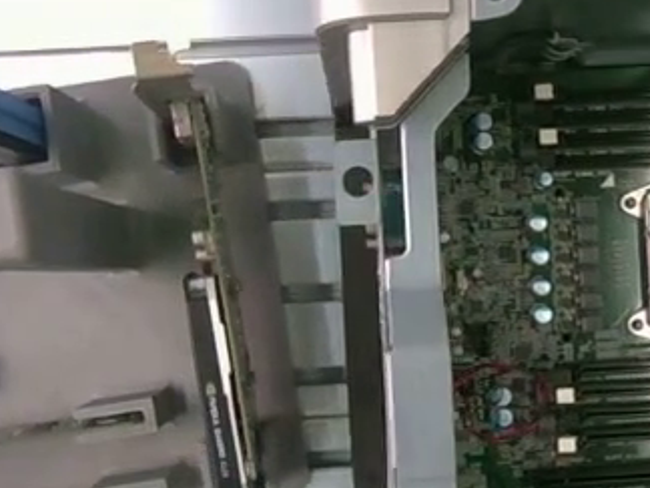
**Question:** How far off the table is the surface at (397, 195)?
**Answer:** approximately 5.9 inches

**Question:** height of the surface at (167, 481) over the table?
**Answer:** approximately 0.9 inches

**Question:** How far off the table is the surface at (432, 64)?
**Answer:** approximately 6.5 inches

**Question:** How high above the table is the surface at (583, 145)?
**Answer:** approximately 0.8 inches

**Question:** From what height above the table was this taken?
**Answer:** approximately 14.8 inches

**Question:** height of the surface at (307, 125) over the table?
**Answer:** approximately 0.0 inches

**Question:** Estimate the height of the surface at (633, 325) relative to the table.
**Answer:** approximately 0.6 inches

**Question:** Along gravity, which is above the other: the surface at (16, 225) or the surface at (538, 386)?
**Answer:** the surface at (16, 225)

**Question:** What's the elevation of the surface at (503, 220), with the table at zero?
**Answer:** approximately 0.7 inches

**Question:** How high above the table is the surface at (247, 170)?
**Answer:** approximately 0.0 inches

